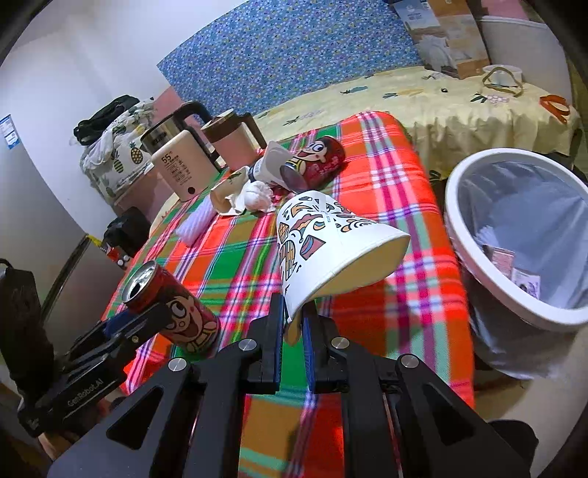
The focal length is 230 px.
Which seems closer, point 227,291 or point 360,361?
point 360,361

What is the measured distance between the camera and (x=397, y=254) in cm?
11.0

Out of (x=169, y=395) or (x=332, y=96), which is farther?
(x=332, y=96)

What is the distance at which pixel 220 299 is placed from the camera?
23.2 cm

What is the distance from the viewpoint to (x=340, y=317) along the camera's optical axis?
0.160 m

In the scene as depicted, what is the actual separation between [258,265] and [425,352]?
182mm

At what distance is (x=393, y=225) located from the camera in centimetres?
19.5

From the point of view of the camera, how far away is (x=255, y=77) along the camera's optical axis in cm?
118.2

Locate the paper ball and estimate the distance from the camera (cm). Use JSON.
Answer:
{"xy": [257, 195], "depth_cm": 29.3}

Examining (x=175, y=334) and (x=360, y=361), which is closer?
(x=360, y=361)

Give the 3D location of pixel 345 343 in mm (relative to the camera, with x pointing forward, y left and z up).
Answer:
(77, -22, -37)

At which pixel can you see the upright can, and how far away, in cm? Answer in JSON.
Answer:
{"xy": [176, 312], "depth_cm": 16.0}

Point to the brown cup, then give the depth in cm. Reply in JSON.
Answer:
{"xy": [230, 189], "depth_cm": 35.2}

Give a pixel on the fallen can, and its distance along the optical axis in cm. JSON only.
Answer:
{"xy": [315, 161], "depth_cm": 27.1}

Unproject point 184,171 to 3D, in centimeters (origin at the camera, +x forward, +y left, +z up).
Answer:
(49.5, 25.3, 17.7)

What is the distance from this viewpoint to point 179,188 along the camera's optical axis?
0.522 metres

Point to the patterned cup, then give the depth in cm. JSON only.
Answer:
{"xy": [323, 246], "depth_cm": 9.7}

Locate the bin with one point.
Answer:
(514, 235)

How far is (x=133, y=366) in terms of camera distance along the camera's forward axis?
0.213 metres

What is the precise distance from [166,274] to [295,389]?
5.22 inches

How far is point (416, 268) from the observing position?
0.155 meters

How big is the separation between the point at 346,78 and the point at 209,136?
1.200 m

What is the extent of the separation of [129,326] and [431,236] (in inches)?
9.73
